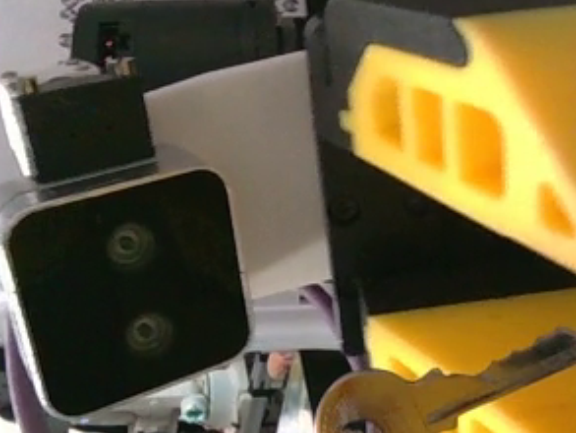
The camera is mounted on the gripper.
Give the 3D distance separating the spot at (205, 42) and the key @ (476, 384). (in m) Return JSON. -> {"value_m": 0.142}
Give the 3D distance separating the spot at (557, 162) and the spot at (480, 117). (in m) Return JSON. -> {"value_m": 0.018}
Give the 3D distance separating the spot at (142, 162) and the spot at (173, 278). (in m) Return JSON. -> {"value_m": 0.023}
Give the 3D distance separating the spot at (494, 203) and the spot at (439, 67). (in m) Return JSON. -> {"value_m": 0.019}
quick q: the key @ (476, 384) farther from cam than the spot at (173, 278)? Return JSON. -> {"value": false}
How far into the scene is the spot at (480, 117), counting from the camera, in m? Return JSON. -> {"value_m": 0.096}
